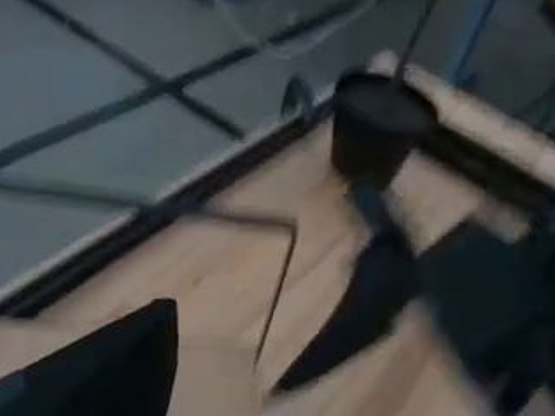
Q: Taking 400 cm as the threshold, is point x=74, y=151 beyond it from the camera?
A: Nope
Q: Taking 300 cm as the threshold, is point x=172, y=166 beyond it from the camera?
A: Nope
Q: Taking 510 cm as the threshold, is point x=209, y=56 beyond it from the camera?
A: Nope
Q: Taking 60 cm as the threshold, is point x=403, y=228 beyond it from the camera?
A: Nope
